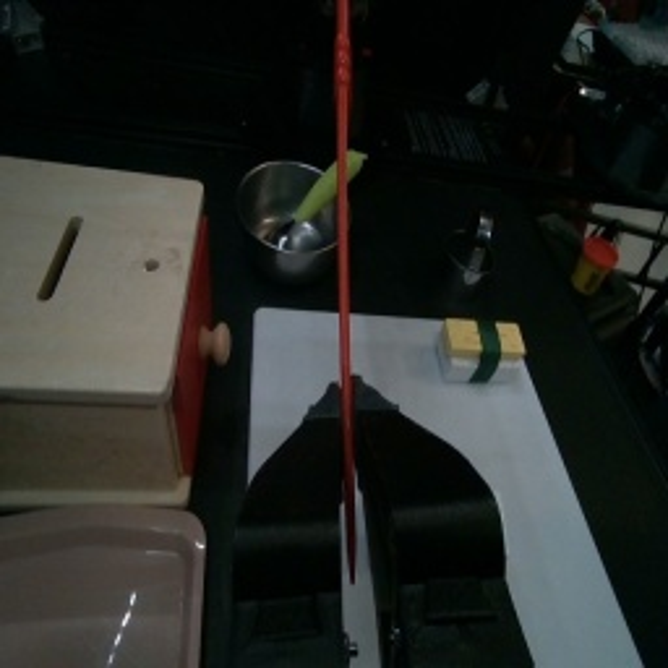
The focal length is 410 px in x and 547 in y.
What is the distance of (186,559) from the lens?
0.267m

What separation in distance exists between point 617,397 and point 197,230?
42.7 cm

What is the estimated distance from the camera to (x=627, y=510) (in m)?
0.353

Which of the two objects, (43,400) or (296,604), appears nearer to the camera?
(296,604)

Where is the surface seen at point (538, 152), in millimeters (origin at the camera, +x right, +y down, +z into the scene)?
(366, -249, 728)

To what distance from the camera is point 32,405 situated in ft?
0.694

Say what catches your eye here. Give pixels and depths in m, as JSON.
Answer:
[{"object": "metal cup", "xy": [288, 215], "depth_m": 0.470}]

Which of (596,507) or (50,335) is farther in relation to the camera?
(596,507)

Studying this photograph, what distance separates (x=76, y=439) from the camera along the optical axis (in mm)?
236

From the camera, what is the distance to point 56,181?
0.919 ft

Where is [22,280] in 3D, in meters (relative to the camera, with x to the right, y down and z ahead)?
(-0.178, -0.024, 0.231)

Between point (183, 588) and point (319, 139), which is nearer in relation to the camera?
point (183, 588)

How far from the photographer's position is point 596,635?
292 millimetres

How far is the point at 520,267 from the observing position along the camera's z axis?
51.0 centimetres

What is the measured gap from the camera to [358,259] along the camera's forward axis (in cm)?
46.0

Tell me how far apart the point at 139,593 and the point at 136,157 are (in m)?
0.383

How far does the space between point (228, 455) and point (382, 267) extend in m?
0.237

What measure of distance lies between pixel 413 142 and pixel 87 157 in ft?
1.474
